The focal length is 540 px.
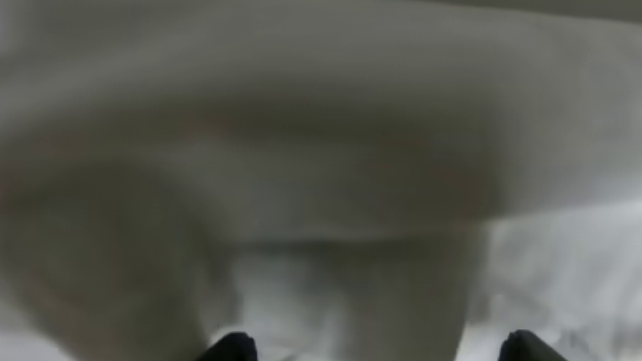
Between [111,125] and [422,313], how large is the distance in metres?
0.073

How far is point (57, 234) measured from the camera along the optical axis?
0.114 m

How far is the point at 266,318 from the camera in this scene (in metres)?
0.117

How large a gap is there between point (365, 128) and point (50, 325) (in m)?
0.079

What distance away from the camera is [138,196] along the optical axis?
11.1 centimetres

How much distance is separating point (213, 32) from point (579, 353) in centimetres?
10.4

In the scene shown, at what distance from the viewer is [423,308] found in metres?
0.115

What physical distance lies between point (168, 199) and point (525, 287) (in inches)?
3.00

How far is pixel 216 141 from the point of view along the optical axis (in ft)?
0.350

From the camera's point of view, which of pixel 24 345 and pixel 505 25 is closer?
pixel 505 25

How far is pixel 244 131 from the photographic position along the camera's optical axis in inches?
4.17

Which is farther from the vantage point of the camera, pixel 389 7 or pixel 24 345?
pixel 24 345

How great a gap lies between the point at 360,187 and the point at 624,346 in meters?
0.071

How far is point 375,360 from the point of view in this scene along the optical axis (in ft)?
0.390

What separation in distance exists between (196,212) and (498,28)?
0.226 feet

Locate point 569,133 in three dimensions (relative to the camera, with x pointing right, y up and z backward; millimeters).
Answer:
(50, 9, -102)

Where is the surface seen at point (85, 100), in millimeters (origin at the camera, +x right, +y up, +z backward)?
(-44, 15, -106)

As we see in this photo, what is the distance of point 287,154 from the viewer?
107mm

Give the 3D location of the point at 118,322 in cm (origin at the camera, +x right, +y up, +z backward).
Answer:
(-4.2, -3.0, -11.9)

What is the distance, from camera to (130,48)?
0.337 feet
